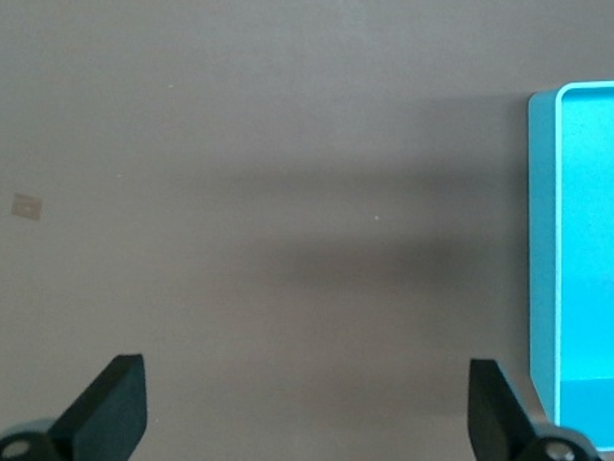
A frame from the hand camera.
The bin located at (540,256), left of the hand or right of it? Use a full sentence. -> To grasp the bin located at (540,256), the jaws have to slide right.
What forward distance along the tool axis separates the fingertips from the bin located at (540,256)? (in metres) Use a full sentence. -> The gripper's remaining advance to be level with the bin located at (540,256) is 0.339 m.
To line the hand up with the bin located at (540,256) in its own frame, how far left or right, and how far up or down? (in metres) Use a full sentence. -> The alignment correction needed for the bin located at (540,256) in the tool frame is 0.192 m to the right and 0.058 m down.
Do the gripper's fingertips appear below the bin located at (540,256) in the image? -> Yes.
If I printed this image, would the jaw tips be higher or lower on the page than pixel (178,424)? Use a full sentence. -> In the image, the jaw tips appear higher than pixel (178,424).
